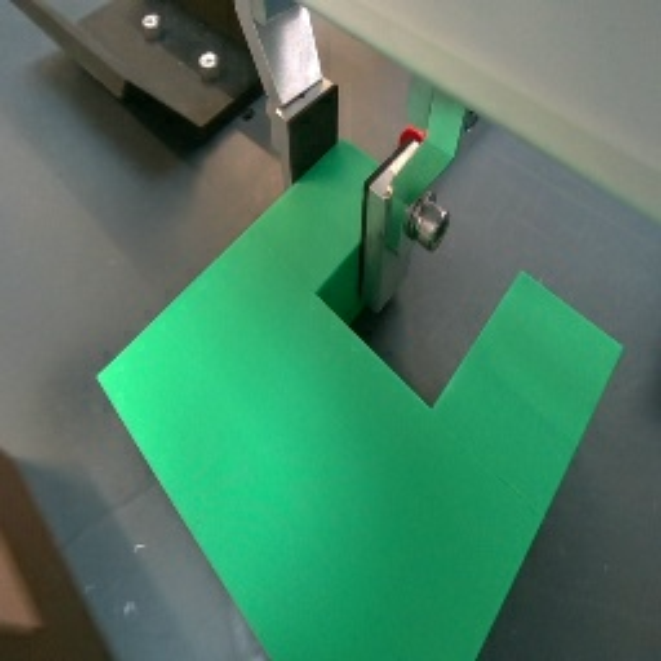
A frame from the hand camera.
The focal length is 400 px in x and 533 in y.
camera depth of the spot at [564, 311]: 112 millimetres
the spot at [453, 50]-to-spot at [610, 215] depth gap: 99 millimetres
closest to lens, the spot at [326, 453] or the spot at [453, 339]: the spot at [326, 453]
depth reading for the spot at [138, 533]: 119 millimetres
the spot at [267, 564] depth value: 87 millimetres
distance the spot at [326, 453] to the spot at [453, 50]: 68 millimetres
